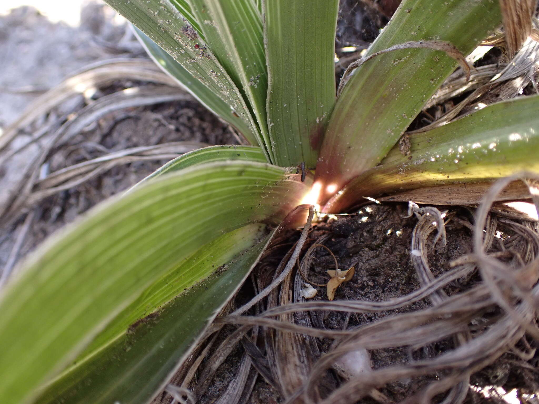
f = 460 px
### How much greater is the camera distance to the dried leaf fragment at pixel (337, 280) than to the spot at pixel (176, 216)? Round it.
Around 1 in, I think.

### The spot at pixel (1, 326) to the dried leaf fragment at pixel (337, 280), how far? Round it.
Straight line: 3 in.

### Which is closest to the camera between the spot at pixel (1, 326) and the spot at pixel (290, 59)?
Should be the spot at pixel (1, 326).

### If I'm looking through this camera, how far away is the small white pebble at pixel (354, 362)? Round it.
About 4 in from the camera.

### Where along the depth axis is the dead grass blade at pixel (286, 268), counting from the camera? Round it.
Approximately 4 in.

